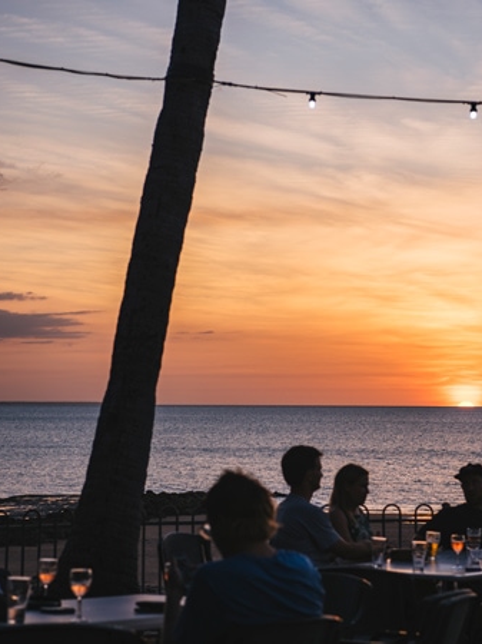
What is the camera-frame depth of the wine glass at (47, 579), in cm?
567.6
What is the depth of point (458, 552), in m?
8.172
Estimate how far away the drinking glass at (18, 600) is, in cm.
523.4
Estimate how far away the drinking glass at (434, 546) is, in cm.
795.7
